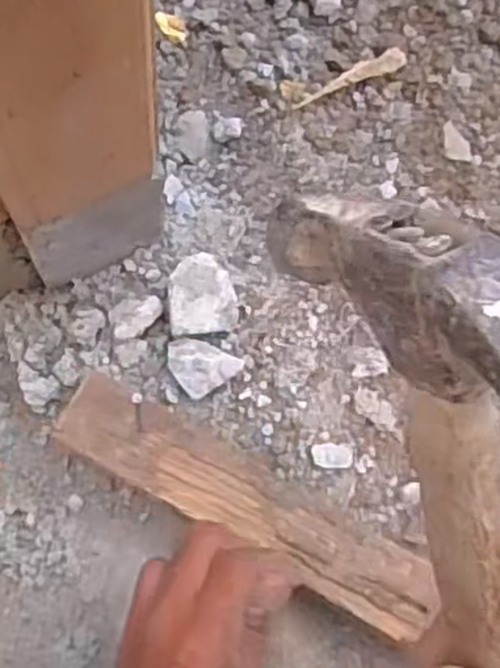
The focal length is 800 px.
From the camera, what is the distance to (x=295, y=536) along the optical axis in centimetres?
52.3

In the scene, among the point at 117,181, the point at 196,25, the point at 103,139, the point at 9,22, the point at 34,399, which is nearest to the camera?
the point at 9,22

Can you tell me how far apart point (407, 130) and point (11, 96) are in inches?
14.82

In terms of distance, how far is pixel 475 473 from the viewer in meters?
0.233

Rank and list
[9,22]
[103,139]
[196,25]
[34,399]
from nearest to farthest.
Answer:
[9,22]
[103,139]
[34,399]
[196,25]

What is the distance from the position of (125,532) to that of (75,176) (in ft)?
0.854

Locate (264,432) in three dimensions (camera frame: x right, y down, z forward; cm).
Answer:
(1.0, 7.1, 58.7)

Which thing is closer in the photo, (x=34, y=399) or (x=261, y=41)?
(x=34, y=399)

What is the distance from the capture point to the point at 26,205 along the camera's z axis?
17.66 inches

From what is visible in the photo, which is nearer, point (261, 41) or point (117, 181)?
point (117, 181)

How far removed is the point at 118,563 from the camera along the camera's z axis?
22.21 inches

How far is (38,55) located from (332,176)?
0.333 m

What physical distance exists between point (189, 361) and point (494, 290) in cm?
39.1

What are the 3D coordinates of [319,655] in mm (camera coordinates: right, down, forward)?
(47, 218, 557)

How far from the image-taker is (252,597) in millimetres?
419

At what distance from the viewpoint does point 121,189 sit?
487mm

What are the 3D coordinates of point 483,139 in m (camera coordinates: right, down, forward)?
(0.186, -0.156, 0.644)

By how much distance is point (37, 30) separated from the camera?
0.993 ft

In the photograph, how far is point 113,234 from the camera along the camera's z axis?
54.5cm

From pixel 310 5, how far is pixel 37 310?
0.325 metres

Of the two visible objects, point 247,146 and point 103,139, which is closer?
point 103,139

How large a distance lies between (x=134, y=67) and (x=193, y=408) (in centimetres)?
28.7

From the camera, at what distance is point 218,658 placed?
1.318 feet
